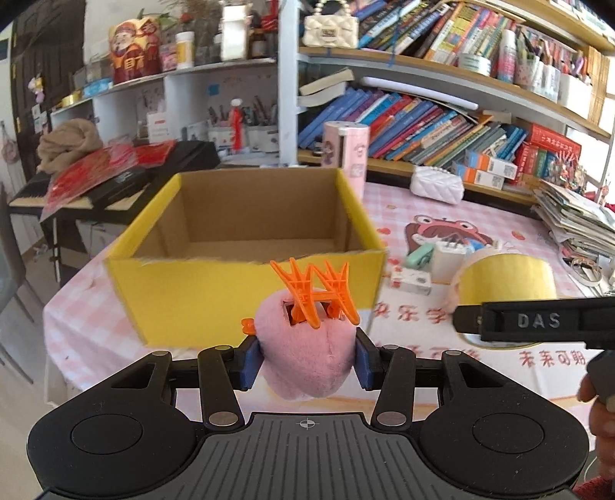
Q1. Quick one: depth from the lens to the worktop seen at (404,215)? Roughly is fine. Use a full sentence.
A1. The range from the camera to the worktop seen at (404,215) is 0.53m.

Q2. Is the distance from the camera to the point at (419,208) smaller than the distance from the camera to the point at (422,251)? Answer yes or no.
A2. No

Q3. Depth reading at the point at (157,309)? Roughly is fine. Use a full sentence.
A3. In camera coordinates, the point at (157,309) has a depth of 0.23m.

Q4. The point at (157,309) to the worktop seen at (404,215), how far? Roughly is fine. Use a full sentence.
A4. The segment joining the point at (157,309) and the worktop seen at (404,215) has a length of 0.46m.

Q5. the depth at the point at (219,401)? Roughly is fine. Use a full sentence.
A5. The distance from the camera to the point at (219,401) comes out to 0.07m.

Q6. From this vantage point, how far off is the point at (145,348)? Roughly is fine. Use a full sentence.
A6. The distance from the camera to the point at (145,348) comes out to 0.27m.

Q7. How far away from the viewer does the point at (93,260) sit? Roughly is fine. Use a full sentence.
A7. From the lens, the point at (93,260) is about 0.38m away.

